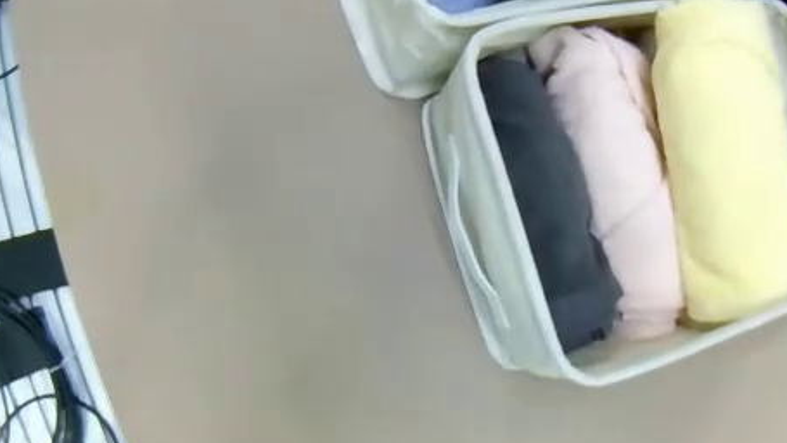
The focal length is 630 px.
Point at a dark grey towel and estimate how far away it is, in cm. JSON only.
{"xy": [540, 160], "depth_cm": 39.7}
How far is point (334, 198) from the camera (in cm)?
45.2
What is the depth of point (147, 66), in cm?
41.7
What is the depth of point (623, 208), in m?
0.417
